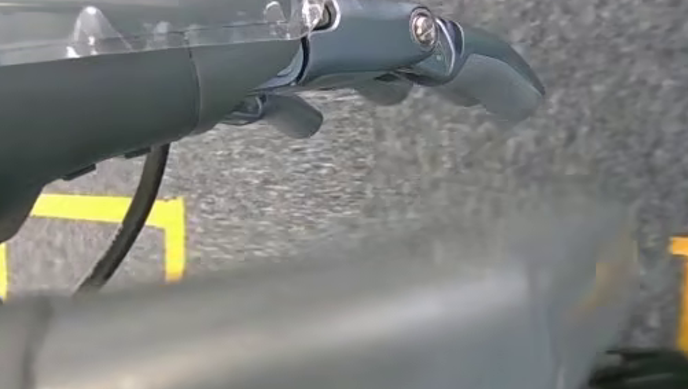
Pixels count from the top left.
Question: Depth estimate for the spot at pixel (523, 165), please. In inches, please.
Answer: Approx. 25.7 inches

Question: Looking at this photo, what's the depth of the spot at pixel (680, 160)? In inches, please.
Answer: Approx. 22.1 inches

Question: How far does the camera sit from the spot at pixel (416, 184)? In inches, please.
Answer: Approx. 28.7 inches

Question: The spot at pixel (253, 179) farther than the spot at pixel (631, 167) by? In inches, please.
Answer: Approx. 11.5 inches

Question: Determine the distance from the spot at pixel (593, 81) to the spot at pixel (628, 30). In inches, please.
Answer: Approx. 2.3 inches

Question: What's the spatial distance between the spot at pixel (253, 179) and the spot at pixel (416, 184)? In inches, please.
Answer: Approx. 10.5 inches

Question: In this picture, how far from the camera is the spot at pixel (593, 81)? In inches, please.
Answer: Approx. 23.9 inches

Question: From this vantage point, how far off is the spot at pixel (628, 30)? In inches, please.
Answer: Approx. 23.2 inches

